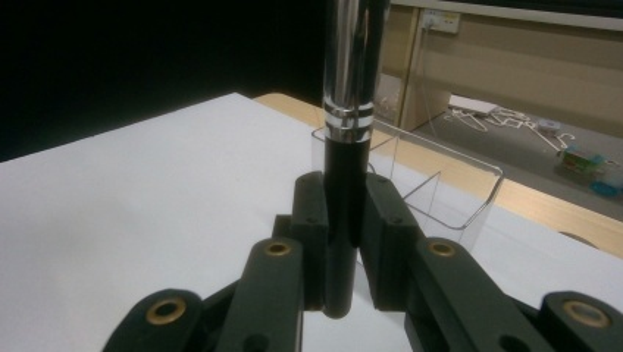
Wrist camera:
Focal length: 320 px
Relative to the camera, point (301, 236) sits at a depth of 7.4 centimeters.
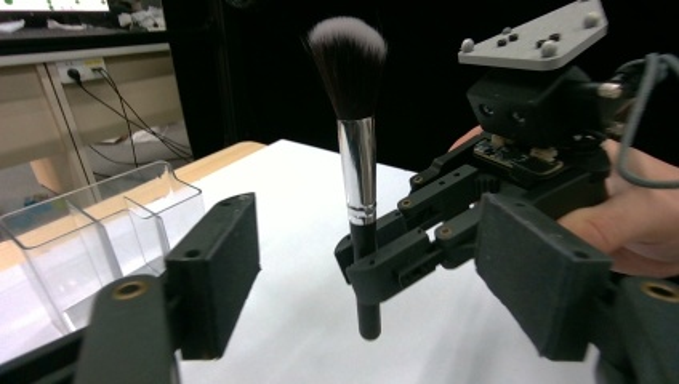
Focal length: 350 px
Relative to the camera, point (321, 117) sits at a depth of 106.3 centimeters.
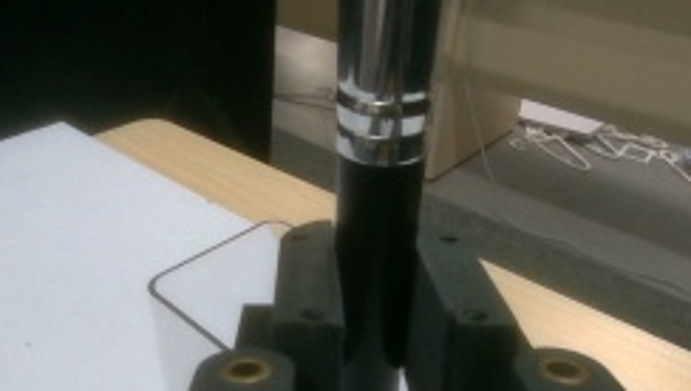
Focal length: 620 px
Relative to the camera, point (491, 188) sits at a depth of 190.7 centimeters.
